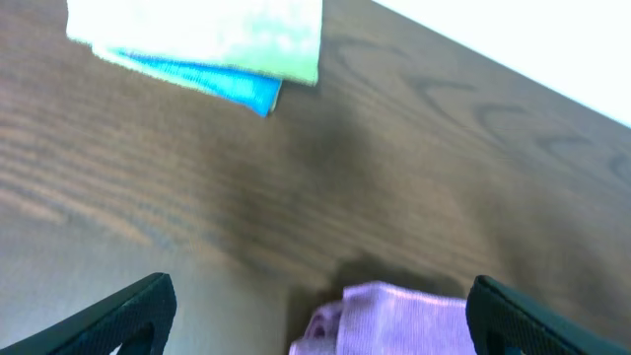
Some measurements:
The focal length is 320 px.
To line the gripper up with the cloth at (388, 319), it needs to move 0.052 metres right.
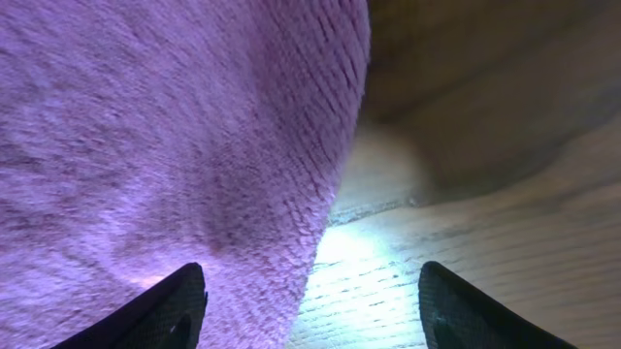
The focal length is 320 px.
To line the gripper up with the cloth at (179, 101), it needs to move 0.043 metres left.
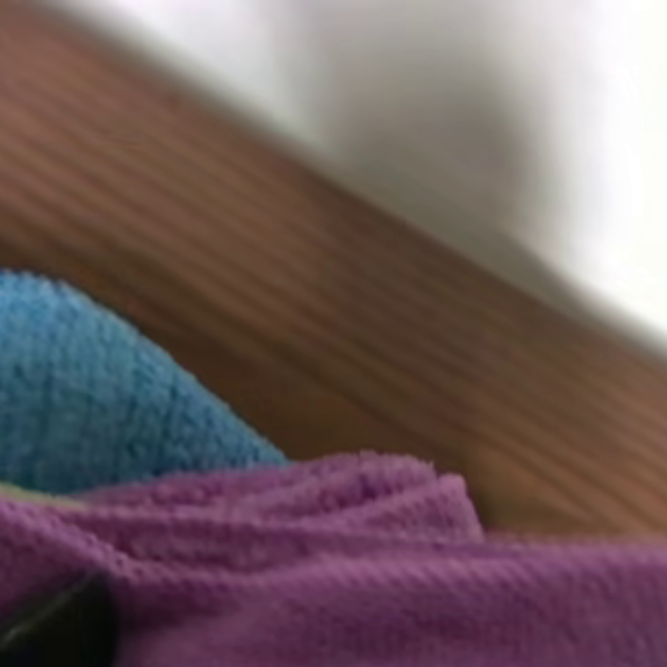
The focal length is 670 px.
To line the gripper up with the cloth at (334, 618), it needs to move 0.010 metres left.
